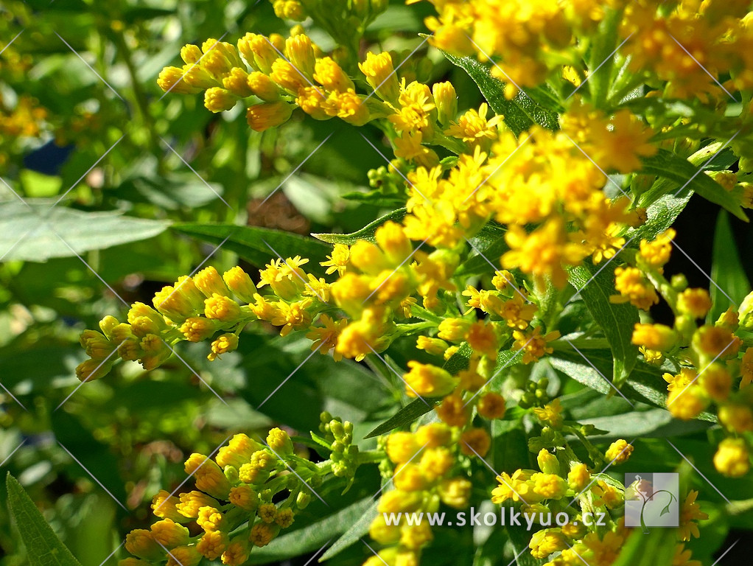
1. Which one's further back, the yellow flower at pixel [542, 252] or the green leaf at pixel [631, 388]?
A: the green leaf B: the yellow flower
A
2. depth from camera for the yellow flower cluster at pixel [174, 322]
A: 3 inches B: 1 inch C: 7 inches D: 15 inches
C
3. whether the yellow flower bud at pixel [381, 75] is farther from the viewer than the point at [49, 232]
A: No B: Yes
A
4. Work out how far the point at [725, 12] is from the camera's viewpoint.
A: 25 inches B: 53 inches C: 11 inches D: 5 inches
D
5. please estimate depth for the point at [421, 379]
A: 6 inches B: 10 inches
A
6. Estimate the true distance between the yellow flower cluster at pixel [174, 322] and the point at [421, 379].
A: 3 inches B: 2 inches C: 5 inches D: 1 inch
B
